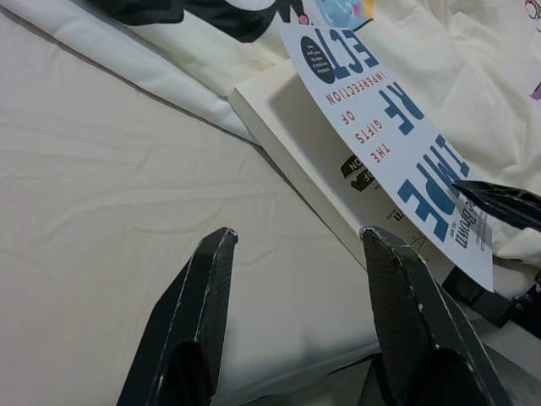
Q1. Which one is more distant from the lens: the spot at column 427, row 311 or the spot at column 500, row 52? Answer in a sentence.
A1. Of the spot at column 427, row 311 and the spot at column 500, row 52, the more remote from the camera is the spot at column 500, row 52.

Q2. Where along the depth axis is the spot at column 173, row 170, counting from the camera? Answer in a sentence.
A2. The spot at column 173, row 170 lies at roughly 201 millimetres from the camera.

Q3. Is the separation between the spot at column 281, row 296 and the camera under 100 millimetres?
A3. No.

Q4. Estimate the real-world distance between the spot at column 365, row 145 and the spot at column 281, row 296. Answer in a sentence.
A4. The estimated distance from the spot at column 281, row 296 to the spot at column 365, row 145 is 112 millimetres.

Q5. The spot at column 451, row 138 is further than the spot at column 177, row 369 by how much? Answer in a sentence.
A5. The front-to-back separation from the spot at column 177, row 369 back to the spot at column 451, row 138 is 238 millimetres.

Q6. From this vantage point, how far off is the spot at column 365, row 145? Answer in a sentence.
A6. The depth of the spot at column 365, row 145 is 228 millimetres.

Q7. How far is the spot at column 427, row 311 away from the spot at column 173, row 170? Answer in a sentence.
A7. The actual distance between the spot at column 427, row 311 and the spot at column 173, row 170 is close to 164 millimetres.

